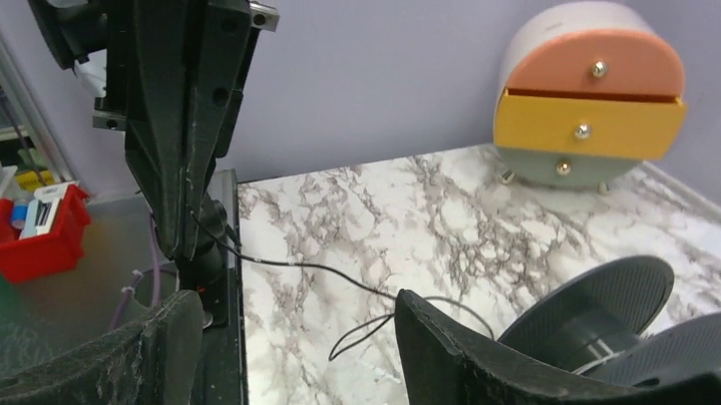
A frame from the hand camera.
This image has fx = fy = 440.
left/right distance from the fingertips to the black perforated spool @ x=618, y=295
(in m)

It comes to 0.264 m right.

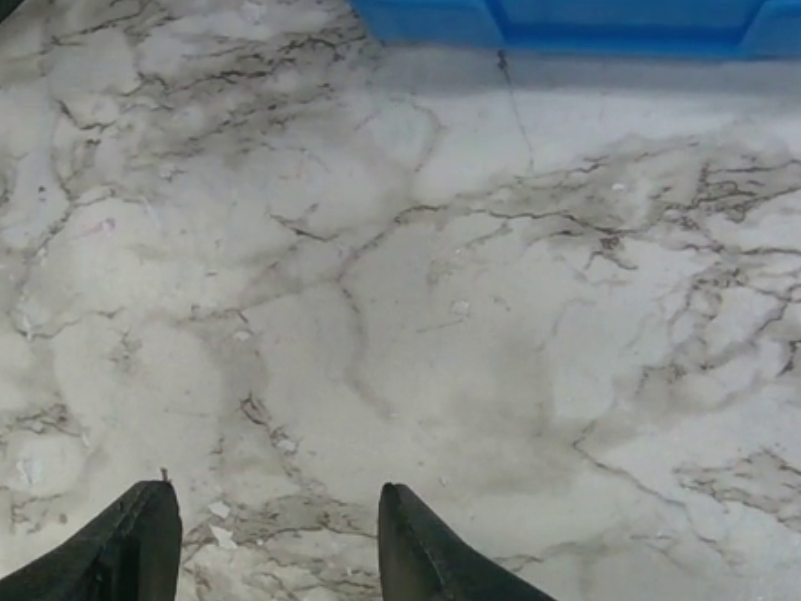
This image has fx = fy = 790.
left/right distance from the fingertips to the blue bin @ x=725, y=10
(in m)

It comes to 0.115 m right.

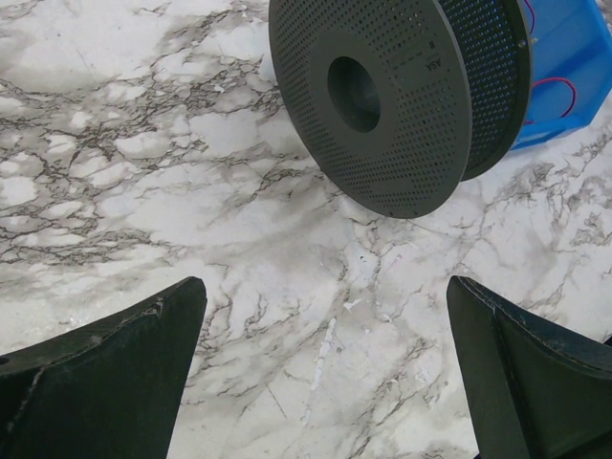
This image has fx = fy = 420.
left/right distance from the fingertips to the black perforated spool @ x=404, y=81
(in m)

It comes to 0.042 m right.

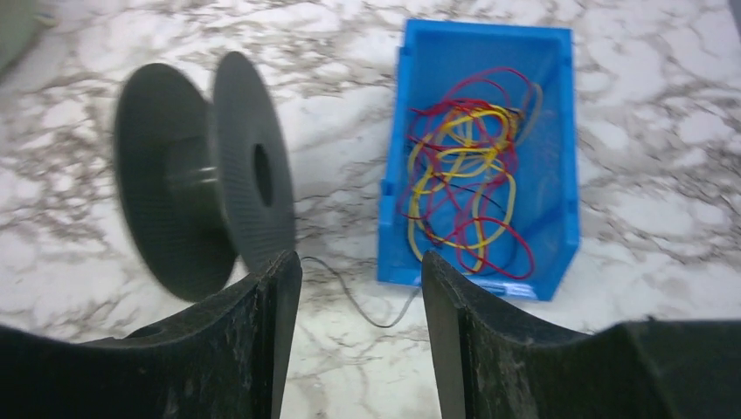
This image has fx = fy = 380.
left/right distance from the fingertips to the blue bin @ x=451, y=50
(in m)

It comes to 0.082 m right.

